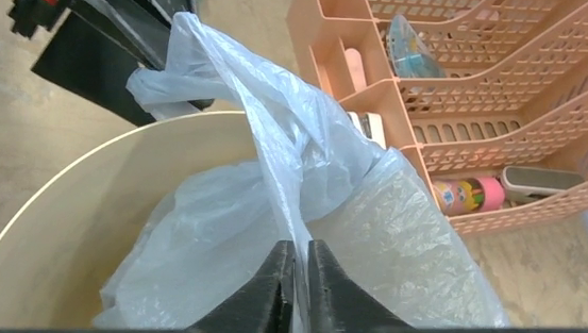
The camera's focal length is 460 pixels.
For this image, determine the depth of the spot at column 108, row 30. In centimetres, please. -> It's about 21.8 cm away.
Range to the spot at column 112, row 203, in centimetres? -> About 22.9 cm from the camera.
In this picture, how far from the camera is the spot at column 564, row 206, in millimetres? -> Around 510 mm.
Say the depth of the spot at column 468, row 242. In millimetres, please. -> 536 mm or so.
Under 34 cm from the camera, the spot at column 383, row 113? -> No.
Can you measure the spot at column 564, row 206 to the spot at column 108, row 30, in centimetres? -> That's roughly 49.9 cm.
